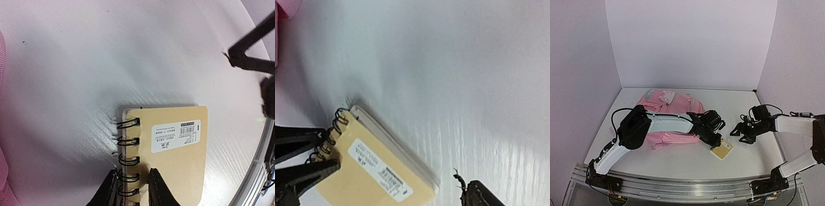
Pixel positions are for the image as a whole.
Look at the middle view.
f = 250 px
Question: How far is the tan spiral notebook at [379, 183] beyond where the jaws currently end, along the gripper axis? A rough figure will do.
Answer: 0.05 m

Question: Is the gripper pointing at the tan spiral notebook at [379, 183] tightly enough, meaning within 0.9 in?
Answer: no

